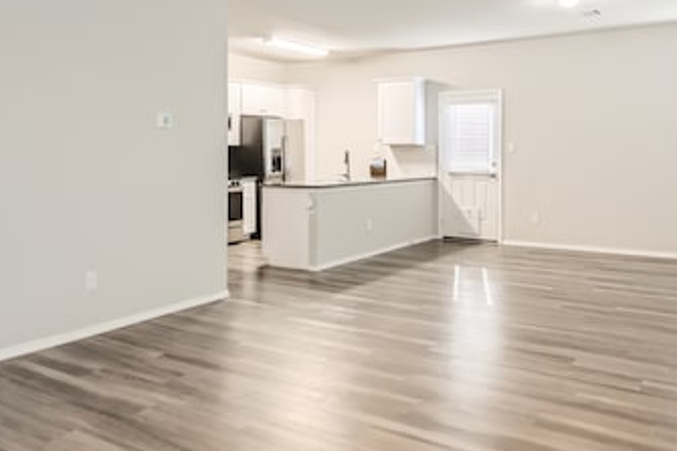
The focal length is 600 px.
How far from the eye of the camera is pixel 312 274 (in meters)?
6.25

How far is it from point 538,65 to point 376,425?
6.10 metres

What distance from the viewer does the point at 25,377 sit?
11.6 feet

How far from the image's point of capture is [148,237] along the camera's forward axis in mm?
4634

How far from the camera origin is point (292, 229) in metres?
6.45

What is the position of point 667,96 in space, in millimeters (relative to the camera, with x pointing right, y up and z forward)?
(3845, 1517, 6758)

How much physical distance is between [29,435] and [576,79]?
6.84m

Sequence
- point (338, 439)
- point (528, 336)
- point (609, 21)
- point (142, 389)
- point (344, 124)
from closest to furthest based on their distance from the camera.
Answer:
point (338, 439), point (142, 389), point (528, 336), point (609, 21), point (344, 124)

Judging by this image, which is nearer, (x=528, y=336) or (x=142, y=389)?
(x=142, y=389)

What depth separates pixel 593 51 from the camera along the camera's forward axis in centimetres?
715

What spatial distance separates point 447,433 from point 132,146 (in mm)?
3028

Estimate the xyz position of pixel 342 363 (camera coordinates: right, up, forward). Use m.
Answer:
(0.03, -0.79, 3.64)

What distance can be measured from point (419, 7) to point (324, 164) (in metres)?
3.93

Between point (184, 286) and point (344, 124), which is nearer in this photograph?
point (184, 286)

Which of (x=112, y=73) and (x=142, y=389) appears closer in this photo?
(x=142, y=389)

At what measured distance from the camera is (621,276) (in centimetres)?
599

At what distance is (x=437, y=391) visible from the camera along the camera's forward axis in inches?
126

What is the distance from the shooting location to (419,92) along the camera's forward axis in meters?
8.21

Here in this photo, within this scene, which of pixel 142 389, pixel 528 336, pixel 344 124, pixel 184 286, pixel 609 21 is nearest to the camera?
pixel 142 389

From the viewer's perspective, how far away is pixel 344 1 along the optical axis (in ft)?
18.8

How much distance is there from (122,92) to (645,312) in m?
4.28

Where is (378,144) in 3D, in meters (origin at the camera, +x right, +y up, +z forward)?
(0.62, 1.24, 8.97)

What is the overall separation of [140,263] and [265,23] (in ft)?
11.0
